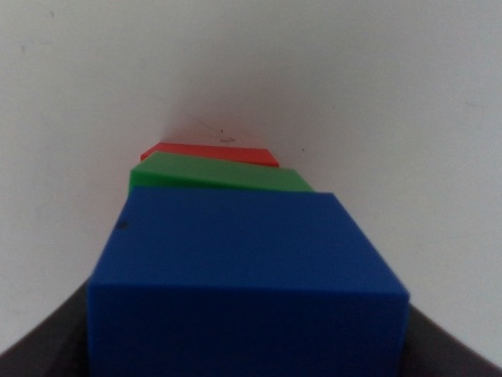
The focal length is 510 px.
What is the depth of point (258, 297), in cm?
8.8
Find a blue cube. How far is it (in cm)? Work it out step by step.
Position in the image: (243, 286)
Endpoints: (88, 282), (399, 282)
Apparent size = 399 - 88 = 311 px
Actual size ≈ 5.5 cm
Depth = focal length × actual size / apparent size = 510 × 5.5 / 311 = 9.0 cm
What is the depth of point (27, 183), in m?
0.223
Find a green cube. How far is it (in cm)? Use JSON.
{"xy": [219, 176], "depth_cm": 15.5}
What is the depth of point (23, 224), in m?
0.225
